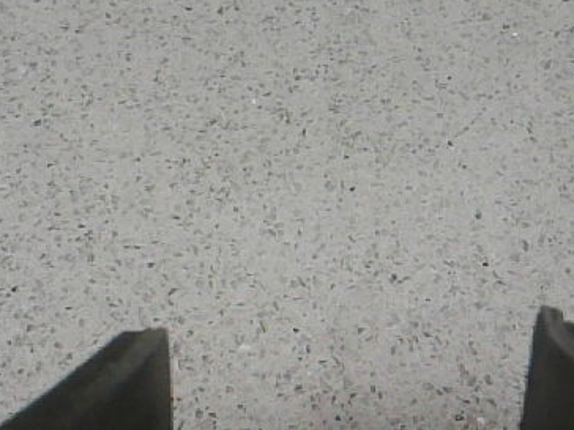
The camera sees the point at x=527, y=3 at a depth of 0.329 m.
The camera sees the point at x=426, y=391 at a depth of 0.253 m.
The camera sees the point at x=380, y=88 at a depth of 0.311 m.
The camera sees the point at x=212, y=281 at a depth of 0.275 m.
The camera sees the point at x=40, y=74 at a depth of 0.323 m.
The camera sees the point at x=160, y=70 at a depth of 0.321 m.
